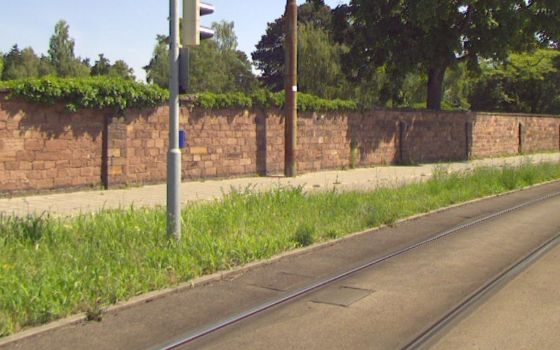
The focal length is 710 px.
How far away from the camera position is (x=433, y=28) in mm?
28643

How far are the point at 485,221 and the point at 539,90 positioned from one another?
73.0m

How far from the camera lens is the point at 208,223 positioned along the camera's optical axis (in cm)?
919

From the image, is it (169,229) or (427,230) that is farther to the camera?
(427,230)

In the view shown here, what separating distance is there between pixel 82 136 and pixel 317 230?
6.76 m

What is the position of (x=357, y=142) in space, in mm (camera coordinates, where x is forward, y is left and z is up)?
(23392, -2524, 1057)

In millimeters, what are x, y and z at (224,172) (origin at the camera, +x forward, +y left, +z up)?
(18030, 1429, 67)

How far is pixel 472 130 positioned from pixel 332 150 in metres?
11.2

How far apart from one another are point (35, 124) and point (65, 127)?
706 millimetres

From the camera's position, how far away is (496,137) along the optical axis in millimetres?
33677

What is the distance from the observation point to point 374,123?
79.3ft

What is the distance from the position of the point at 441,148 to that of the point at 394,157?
403 cm

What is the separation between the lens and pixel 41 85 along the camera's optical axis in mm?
13098

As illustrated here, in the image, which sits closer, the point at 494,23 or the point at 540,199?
the point at 540,199

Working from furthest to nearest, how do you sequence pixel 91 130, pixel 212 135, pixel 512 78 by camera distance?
pixel 512 78, pixel 212 135, pixel 91 130

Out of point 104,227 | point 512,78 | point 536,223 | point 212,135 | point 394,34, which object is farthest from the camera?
point 512,78

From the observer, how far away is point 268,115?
19.4 metres

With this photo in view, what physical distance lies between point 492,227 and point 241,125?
900 centimetres

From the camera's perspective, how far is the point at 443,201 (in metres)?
13.5

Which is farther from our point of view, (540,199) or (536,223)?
(540,199)

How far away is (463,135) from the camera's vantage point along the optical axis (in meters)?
30.3

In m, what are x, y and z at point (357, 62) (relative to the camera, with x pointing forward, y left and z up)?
(30.61, -3.32, 4.73)

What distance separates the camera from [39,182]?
13592mm
